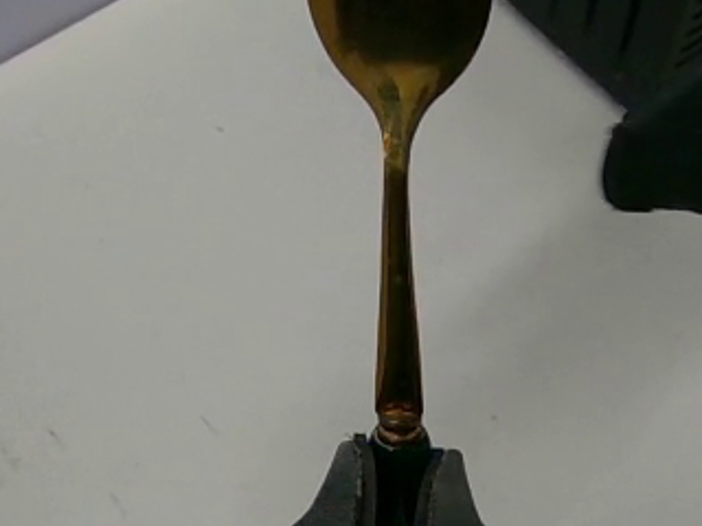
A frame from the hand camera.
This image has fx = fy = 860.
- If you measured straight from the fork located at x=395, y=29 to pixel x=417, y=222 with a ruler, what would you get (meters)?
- Close to 0.436 meters.
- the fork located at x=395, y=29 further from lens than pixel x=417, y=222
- No.
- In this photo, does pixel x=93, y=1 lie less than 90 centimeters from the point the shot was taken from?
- Yes.
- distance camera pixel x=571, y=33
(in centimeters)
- Approximately 56.6 centimeters.
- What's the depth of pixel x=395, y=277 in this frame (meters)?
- 0.132 meters or so.
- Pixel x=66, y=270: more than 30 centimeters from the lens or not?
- Yes.
